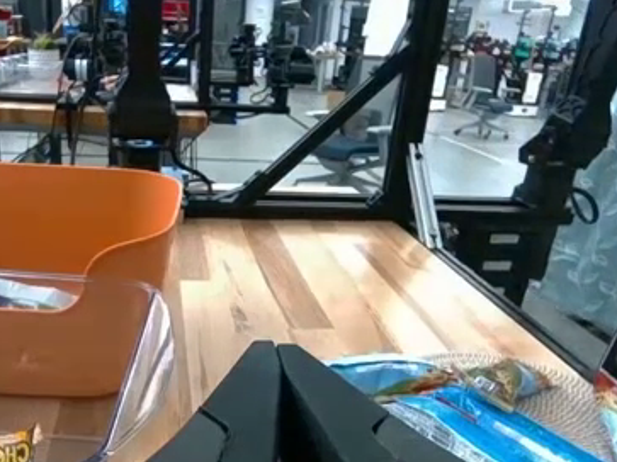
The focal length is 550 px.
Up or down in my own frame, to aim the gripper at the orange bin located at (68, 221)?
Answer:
Down.
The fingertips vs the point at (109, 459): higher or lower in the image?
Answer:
Higher.
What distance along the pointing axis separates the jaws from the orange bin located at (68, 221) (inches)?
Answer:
16 inches.
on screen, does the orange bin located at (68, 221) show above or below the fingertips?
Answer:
Above.
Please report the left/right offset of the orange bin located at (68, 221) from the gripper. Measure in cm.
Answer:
Left by 16 centimeters.
